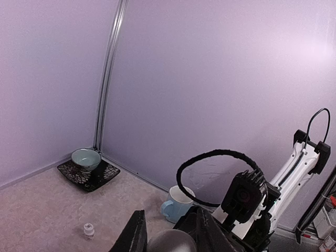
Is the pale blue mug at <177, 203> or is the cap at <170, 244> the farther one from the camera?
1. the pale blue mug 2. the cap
1.
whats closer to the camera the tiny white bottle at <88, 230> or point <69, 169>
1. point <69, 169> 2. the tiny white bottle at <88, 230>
2.
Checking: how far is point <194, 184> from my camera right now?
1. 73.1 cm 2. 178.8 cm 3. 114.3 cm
1.
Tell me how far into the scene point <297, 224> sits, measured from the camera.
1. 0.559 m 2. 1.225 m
1.
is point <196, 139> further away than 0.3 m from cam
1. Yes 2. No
1.
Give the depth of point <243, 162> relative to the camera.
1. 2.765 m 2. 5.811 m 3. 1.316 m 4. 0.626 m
4.
